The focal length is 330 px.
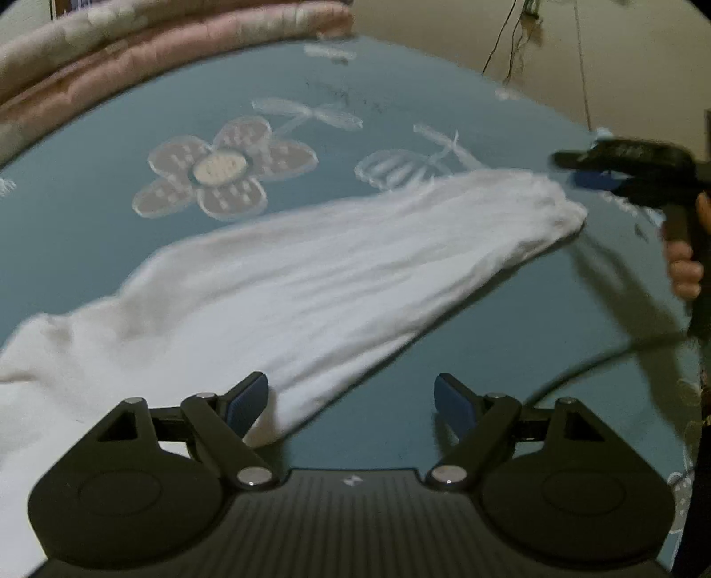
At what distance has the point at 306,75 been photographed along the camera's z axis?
1.433 feet

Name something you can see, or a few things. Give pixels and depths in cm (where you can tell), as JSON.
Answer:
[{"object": "white long-sleeved shirt", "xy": [284, 293], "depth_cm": 19.8}, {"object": "teal floral bedsheet", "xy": [467, 378]}]

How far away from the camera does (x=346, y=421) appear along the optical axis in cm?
17.0

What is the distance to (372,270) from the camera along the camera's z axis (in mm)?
222

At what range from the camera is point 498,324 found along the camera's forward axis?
221 mm

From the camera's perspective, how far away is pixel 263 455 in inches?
6.02

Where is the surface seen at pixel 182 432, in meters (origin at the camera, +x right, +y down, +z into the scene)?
(-0.049, 0.038, 0.082)

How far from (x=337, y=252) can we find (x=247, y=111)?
264 mm

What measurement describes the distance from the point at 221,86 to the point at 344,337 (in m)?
0.44

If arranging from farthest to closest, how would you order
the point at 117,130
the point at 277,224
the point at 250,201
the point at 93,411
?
the point at 117,130, the point at 250,201, the point at 277,224, the point at 93,411

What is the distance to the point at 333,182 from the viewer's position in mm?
283

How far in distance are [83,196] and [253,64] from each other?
1.299ft

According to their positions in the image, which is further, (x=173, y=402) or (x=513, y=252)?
(x=513, y=252)

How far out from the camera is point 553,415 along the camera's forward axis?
8.1 centimetres

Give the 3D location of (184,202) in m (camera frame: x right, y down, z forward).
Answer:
(-0.144, -0.085, 0.250)

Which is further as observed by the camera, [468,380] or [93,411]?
[468,380]

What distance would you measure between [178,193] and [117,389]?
0.610 ft

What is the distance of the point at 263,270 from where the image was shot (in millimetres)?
209
